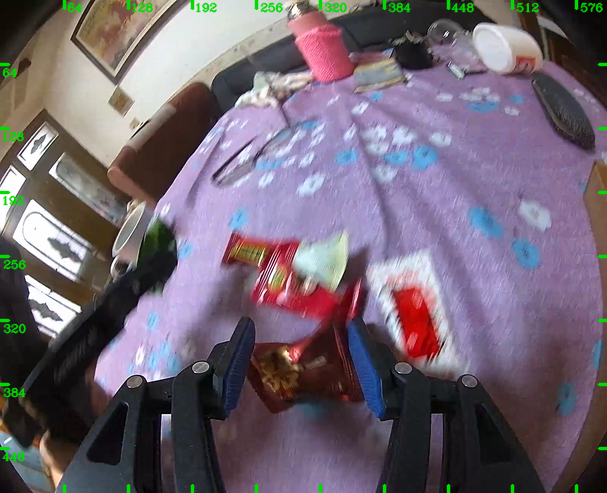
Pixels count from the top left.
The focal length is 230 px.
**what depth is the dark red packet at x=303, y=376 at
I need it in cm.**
Roughly 10.5 centimetres.

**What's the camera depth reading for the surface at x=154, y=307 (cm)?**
Roughly 24.3 centimetres.

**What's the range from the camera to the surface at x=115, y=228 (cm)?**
Roughly 219.1 centimetres.

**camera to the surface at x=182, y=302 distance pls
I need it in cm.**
Roughly 22.0 centimetres.

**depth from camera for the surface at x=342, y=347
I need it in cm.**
Roughly 11.1 centimetres.

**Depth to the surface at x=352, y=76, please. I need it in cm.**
Roughly 30.6 centimetres.

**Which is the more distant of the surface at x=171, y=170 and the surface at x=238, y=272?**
The surface at x=171, y=170.

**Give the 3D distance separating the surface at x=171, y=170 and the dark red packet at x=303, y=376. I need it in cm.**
Roughly 143.4 centimetres.

